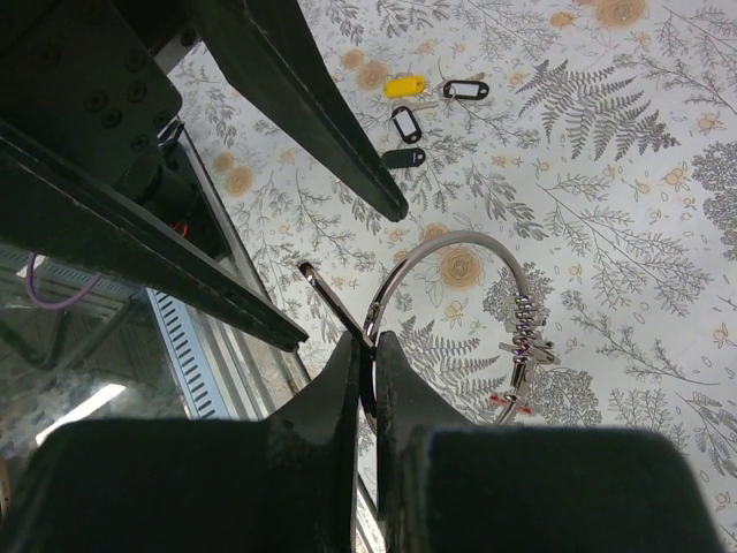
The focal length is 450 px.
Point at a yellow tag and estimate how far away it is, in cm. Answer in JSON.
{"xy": [403, 86], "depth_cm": 50.0}
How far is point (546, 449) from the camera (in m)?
0.033
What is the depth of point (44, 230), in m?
0.088
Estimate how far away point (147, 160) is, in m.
0.448
